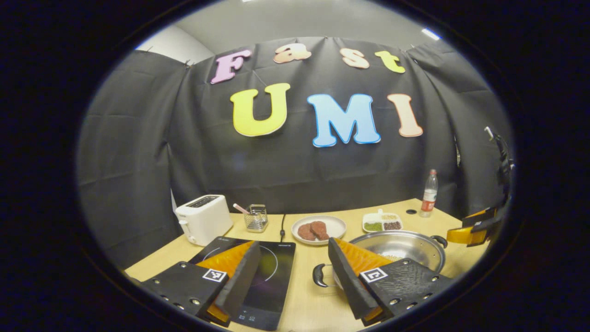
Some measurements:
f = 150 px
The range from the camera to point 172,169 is 0.742 meters.
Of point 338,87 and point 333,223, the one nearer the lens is point 333,223.
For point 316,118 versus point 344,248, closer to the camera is point 344,248.
